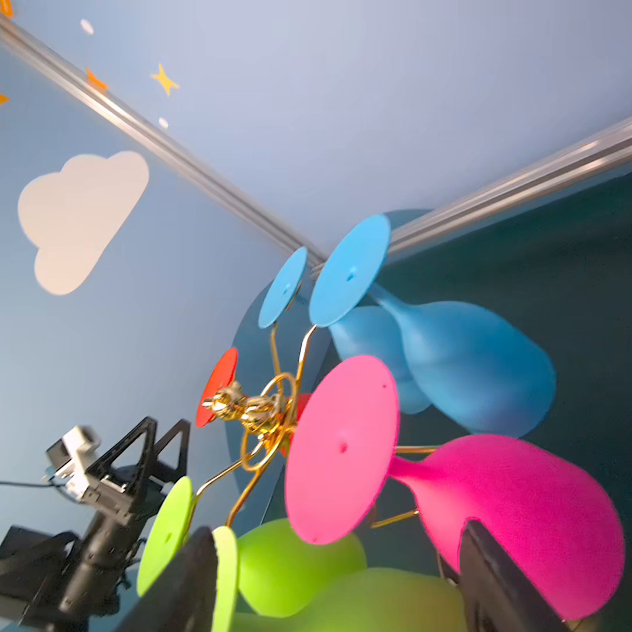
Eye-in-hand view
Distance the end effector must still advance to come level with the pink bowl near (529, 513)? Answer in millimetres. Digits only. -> 66
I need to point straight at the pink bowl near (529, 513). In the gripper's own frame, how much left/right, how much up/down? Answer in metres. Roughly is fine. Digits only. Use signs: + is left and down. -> [-0.10, 0.07]
